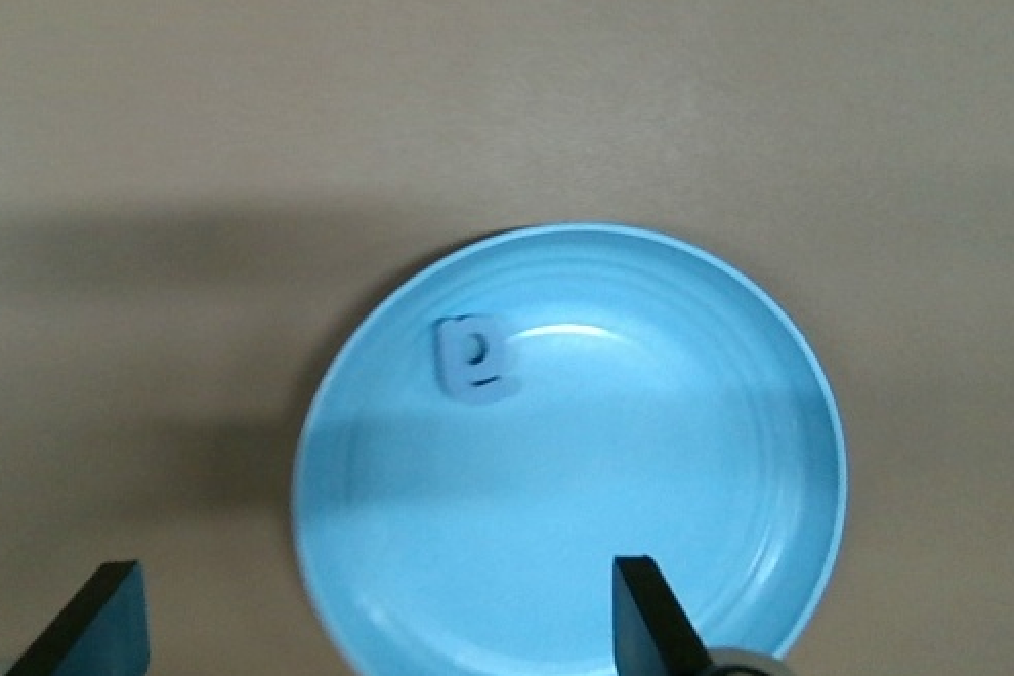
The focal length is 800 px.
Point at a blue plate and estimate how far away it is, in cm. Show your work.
Position in the image: (572, 398)
Opposite edges: (322, 621), (806, 345)
Apparent size = sqrt((806 - 322)^2 + (621 - 345)^2) = 557 px
Physical size: about 19.7 cm
Distance = focal length * physical size / apparent size = 800 * 19.7 / 557 = 28.3 cm
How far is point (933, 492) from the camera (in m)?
0.31
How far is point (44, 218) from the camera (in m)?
0.29
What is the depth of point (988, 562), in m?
0.32
